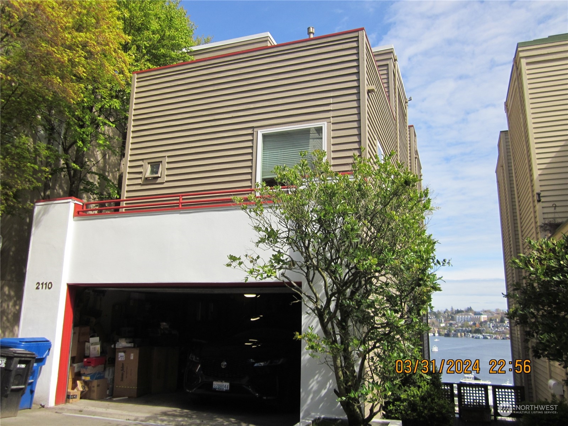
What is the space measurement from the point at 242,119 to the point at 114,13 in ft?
14.9

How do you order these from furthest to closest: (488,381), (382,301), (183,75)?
(488,381) → (183,75) → (382,301)

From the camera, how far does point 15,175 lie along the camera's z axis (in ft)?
32.8

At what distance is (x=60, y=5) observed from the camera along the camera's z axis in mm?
9805

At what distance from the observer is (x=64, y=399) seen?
8.41 m

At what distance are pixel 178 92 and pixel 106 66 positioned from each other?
162 centimetres

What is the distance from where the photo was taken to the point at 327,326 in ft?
20.3

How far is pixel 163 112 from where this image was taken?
35.2ft

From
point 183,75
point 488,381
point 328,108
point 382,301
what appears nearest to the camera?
point 382,301

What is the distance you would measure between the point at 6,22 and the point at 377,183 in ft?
26.9

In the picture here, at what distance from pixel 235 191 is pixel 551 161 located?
318 inches

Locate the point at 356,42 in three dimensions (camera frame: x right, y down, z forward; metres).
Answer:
(1.46, -3.40, 9.19)

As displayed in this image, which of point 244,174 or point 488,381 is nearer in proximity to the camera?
point 244,174

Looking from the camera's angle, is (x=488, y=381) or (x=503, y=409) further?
(x=488, y=381)

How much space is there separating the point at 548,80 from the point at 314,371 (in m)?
9.84

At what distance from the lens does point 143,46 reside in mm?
14852

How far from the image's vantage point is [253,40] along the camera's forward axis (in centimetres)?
1449

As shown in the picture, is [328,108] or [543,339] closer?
[543,339]

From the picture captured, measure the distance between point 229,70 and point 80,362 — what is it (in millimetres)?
6833

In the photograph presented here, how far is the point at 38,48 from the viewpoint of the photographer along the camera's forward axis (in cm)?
905

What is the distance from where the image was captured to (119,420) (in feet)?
23.9

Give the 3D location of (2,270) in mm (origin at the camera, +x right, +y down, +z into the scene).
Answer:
(-7072, 1441, 11562)

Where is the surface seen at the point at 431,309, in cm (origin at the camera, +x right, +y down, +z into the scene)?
(196, 128, 609)
